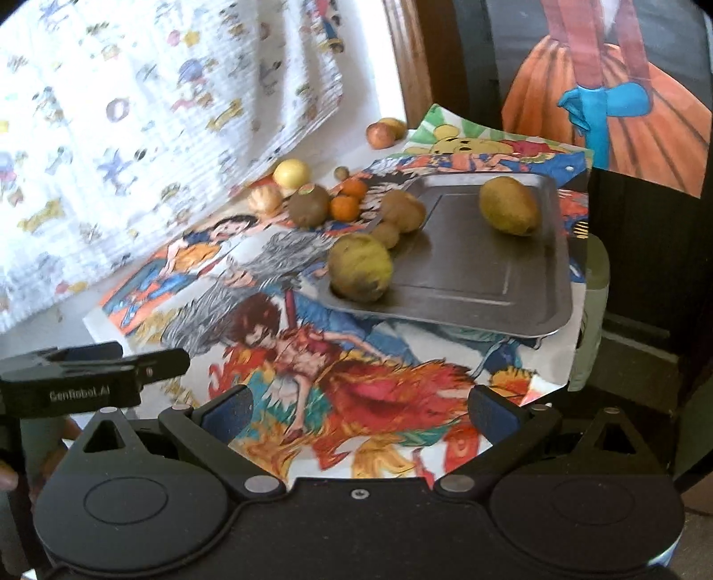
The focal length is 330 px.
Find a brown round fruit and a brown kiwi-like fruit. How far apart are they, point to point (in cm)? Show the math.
Brown round fruit: pixel (402, 210), depth ≈ 32.9 cm
Brown kiwi-like fruit: pixel (308, 206), depth ≈ 38.2 cm
Gap across the image ≈ 10.7 cm
Depth gap = 38.2 - 32.9 = 5.3 cm
Distance = √(gap across the image² + depth gap²) = √(10.7² + 5.3²) = 11.9 cm
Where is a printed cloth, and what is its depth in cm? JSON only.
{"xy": [137, 113], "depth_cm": 31.3}
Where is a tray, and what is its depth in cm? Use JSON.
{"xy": [459, 272], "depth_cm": 28.0}
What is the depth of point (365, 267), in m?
0.242
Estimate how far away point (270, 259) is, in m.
0.361
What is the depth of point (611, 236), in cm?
73.2
